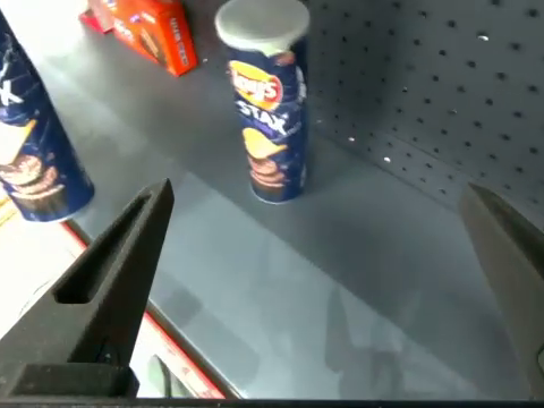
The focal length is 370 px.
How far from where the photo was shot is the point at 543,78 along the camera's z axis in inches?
10.59

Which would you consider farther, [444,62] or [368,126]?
[368,126]

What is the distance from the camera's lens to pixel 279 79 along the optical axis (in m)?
0.29

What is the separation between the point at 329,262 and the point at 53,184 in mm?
270

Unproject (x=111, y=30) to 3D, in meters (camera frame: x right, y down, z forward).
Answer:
(-0.275, -0.300, 0.657)

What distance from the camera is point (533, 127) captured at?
29.6cm

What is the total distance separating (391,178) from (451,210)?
0.256 feet

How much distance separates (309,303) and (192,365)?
0.12m

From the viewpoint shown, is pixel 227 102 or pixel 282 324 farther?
pixel 227 102

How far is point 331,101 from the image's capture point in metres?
0.43

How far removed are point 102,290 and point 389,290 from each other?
342 millimetres

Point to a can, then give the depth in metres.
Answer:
[265,102], 0.310 metres

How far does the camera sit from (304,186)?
43.6cm

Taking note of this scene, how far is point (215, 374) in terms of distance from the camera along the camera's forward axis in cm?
34.6

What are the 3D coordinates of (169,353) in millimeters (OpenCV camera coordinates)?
(-98, 143, 366)

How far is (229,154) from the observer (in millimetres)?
488

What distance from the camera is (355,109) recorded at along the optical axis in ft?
1.37

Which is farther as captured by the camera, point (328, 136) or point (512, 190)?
point (328, 136)
